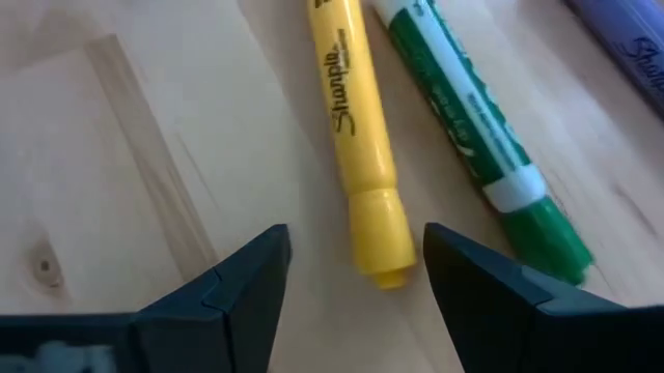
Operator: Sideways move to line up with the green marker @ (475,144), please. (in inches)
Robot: Right 1.3 inches
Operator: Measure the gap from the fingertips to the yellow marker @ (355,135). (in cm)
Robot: 3.4 centimetres
